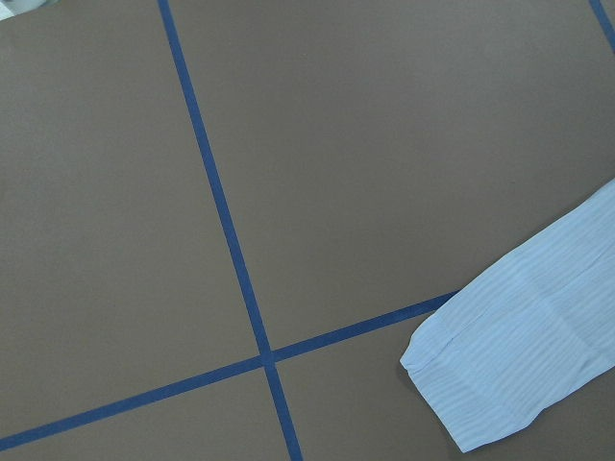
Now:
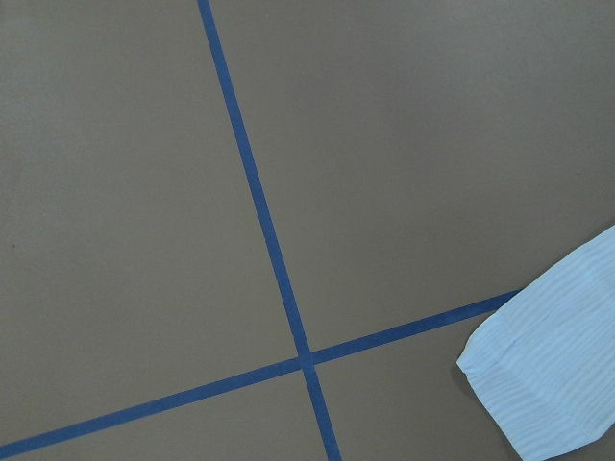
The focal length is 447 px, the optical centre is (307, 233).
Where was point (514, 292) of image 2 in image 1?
[453, 294]
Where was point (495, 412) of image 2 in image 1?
[434, 404]
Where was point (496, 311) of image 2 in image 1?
[434, 312]
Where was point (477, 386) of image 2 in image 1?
[417, 381]
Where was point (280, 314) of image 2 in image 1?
[242, 317]
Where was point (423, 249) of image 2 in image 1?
[371, 256]
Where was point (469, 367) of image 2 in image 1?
[410, 363]
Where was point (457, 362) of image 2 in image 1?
[400, 359]
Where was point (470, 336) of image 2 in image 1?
[411, 335]
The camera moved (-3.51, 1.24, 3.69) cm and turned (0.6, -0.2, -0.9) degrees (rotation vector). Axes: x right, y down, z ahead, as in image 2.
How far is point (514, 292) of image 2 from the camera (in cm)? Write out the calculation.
Same point in image 1: (453, 294)
Lens distortion: small
Without the rotation = (453, 294) rotated by (-0.6, 0.2, 0.9) degrees = (454, 301)
Shift in x = 454 − 514 = -60 px
Pixels from centre = 454 − 307 = 147 px
Depth = (focal length × move right − pixels from centre × move ahead) ÷ shift = (447 × (-3.51) − 147 × 3.69) ÷ (-60) = (-1568.97 − 542.43) ÷ (-60) = -2111.4 ÷ (-60) = 35.2 cm
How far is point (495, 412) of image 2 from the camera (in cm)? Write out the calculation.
Same point in image 1: (434, 404)
Lens distortion: small
Without the rotation = (434, 404) rotated by (-0.6, 0.2, 0.9) degrees = (433, 412)
Shift in x = 433 − 495 = -62 px
Pixels from centre = 433 − 307 = 126 px
Depth = (focal length × move right − pixels from centre × move ahead) ÷ shift = (447 × (-3.51) − 126 × 3.69) ÷ (-62) = (-1568.97 − 464.94) ÷ (-62) = -2033.91 ÷ (-62) = 32.8 cm
